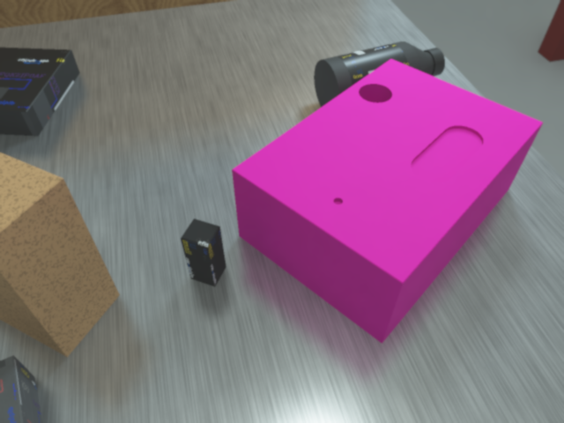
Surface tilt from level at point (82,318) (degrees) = 90
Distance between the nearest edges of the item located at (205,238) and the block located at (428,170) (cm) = 2.9
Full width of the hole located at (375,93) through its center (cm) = 2.9
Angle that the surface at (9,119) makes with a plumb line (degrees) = 0
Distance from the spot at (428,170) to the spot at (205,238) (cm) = 16.7
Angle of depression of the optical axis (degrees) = 48
